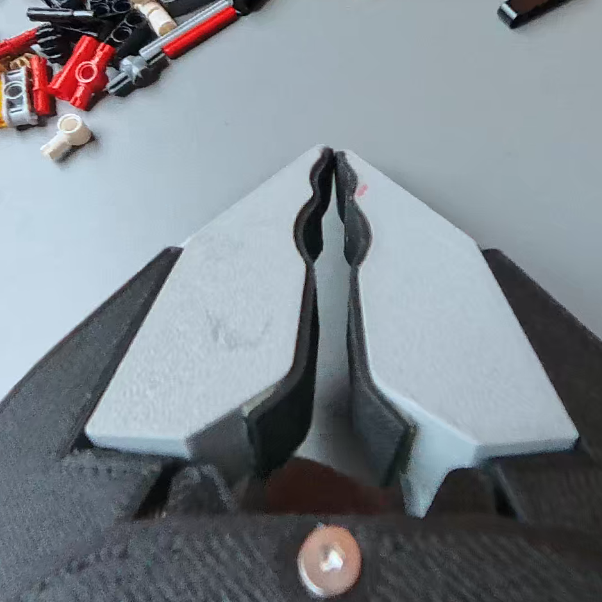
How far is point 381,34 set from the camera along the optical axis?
0.181 m

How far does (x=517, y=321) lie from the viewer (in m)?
0.081

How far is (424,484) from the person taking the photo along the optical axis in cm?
7.8

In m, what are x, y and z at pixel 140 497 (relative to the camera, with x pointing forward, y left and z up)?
(0.066, 0.018, -0.021)

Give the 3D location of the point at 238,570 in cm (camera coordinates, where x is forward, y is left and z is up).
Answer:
(5.6, 0.6, -2.5)

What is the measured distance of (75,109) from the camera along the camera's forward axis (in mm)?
175

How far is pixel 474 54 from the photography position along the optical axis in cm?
17.8

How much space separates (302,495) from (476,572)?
0.095m

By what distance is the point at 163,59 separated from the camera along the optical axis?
177 mm

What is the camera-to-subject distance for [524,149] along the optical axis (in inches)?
6.61

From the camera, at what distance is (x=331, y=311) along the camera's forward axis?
15.6cm

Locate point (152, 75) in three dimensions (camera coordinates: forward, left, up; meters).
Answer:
(0.178, 0.053, 0.082)

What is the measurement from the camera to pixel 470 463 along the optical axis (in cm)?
6.7
